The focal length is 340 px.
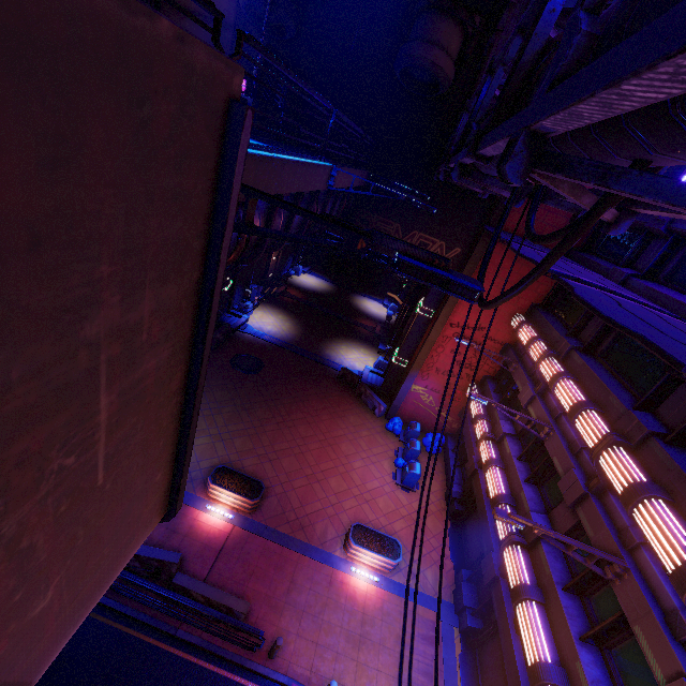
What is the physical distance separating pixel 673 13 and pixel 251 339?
24.8m

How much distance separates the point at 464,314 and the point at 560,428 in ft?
25.3

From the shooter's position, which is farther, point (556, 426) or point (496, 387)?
point (496, 387)

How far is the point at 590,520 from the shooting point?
9344 mm

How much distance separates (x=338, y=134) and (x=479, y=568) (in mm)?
21051

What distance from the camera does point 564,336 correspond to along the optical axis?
1413 centimetres

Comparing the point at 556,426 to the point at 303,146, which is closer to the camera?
the point at 556,426

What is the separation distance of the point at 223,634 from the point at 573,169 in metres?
14.0

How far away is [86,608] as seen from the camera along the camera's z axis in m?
1.83

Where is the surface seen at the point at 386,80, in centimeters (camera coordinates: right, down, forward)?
(213, -1285, 1681)

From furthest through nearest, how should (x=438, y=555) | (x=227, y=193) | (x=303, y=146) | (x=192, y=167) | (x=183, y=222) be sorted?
(x=303, y=146) > (x=438, y=555) > (x=227, y=193) > (x=183, y=222) > (x=192, y=167)

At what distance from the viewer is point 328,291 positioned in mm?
37969

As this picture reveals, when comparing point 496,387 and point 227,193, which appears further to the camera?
point 496,387

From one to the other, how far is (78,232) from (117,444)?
0.98 metres

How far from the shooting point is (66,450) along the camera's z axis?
1.19 m

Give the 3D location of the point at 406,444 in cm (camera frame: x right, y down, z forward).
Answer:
(369, 586, 1986)

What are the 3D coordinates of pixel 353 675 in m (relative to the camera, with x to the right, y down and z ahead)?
(0.32, 10.42, 10.73)

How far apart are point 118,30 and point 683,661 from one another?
1101 cm

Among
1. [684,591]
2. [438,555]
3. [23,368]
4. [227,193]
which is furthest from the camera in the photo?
[438,555]

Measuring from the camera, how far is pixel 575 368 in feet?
40.9

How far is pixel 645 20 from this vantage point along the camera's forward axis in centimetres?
198

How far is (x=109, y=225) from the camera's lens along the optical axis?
98 centimetres

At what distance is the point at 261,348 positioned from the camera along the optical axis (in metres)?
24.1
